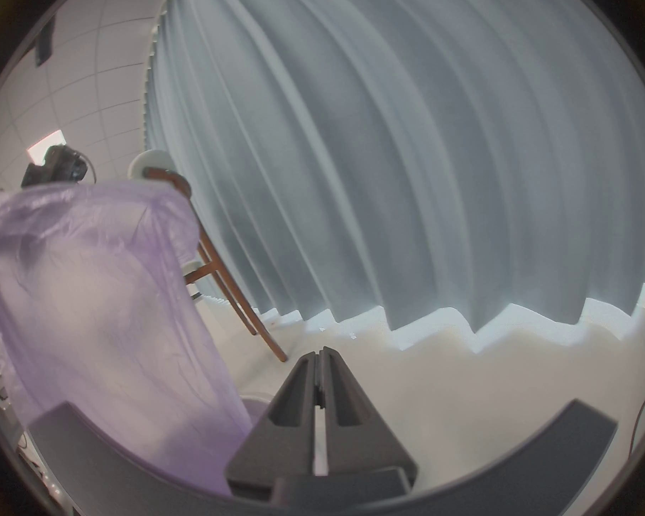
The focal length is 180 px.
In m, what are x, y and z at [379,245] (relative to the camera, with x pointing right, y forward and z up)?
(0.122, 0.384, 0.028)

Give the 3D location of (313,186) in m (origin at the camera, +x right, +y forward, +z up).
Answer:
(-0.024, 0.463, 0.186)

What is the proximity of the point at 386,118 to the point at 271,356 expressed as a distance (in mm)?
783

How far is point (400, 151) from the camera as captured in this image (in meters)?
0.32

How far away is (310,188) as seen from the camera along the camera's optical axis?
465mm

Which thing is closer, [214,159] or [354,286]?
[354,286]

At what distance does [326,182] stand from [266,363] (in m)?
0.63

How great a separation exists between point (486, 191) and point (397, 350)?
39.7 centimetres

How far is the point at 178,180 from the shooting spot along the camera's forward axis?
1.426 feet

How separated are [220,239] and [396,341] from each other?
841mm

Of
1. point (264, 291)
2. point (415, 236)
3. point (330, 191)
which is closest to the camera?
point (415, 236)

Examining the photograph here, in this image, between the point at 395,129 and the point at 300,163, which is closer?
the point at 395,129

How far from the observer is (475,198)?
23.4 cm

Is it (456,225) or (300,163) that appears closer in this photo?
(456,225)

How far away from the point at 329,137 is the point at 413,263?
1.066 ft

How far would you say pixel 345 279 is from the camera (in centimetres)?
54.1

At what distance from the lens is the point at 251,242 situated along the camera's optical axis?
2.446 feet

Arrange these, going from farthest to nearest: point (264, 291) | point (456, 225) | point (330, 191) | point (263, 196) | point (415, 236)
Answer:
point (264, 291) → point (263, 196) → point (330, 191) → point (415, 236) → point (456, 225)

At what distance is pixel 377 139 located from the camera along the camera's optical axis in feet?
1.04

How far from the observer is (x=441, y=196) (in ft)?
0.95

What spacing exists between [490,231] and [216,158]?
924mm

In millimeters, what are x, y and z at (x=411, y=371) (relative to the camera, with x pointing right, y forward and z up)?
(194, 337, -248)

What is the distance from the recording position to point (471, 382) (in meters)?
0.24
